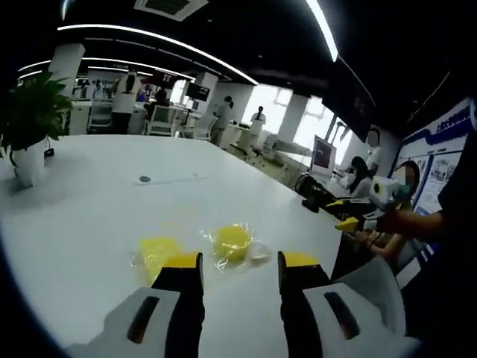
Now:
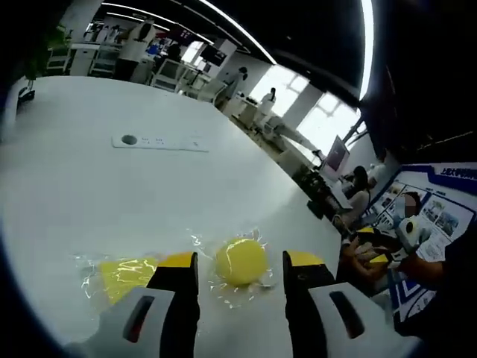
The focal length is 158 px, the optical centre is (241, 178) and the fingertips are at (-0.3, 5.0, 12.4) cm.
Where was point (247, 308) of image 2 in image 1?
[244, 279]
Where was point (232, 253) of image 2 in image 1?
[228, 236]
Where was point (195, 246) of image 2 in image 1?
[206, 239]
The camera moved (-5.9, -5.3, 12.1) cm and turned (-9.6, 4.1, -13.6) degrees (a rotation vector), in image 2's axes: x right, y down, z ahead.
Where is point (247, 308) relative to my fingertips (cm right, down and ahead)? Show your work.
In image 1: (244, 279)
Lens distortion: too large to triangulate
Depth by eye ~ 17.8 cm
Right of the camera ~ 0.9 cm
Down from the camera ~ 19.4 cm
From the fingertips = (right, down, depth) - fingertips = (0.9, 19.4, 17.8) - (-0.3, 5.0, 12.4) = (1.2, 14.4, 5.4) cm
Is that point where the fingertips would close? no
